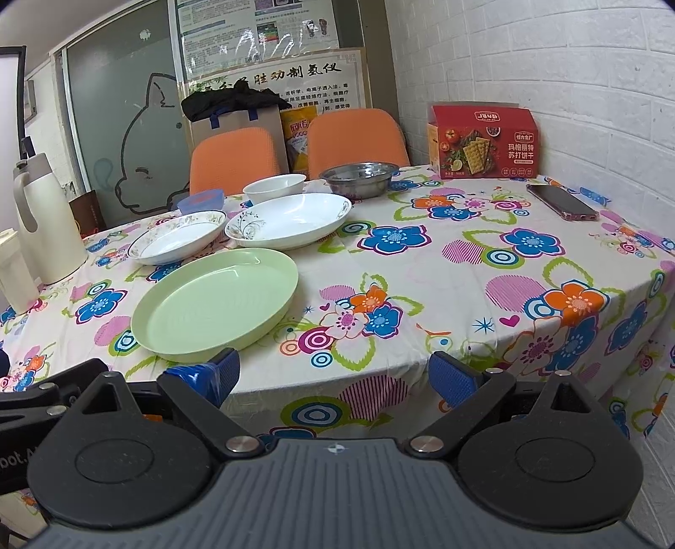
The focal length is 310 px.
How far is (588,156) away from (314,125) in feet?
2.993

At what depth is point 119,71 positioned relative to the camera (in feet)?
3.779

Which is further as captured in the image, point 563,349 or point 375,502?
point 563,349

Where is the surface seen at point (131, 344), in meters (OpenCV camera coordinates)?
(-0.208, 0.070, 0.263)

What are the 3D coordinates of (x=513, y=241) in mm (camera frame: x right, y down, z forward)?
(215, -42, 343)

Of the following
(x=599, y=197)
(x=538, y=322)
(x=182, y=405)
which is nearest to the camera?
(x=182, y=405)

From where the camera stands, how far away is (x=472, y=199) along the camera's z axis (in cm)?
48.0

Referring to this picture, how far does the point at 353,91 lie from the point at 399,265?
4.610 ft

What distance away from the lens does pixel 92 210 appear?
1.391 metres

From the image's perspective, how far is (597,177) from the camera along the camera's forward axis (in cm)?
41.0

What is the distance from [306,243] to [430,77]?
3.301 ft

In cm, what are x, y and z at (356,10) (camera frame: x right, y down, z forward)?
(9.1, -131.9, 115.6)

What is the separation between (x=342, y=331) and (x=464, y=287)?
122 mm

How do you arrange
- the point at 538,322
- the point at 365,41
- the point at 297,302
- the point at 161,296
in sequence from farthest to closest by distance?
the point at 365,41 → the point at 161,296 → the point at 297,302 → the point at 538,322

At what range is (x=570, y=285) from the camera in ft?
0.827

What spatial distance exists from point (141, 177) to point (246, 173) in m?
0.929

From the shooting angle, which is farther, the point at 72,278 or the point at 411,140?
the point at 411,140

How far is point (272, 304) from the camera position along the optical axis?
0.294m

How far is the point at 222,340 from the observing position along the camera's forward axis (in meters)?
0.257

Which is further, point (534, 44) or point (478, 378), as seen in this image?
point (534, 44)

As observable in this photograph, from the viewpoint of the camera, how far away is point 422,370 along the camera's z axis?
0.217 m

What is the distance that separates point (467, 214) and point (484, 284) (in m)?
0.184

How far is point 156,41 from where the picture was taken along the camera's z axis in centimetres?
110.9
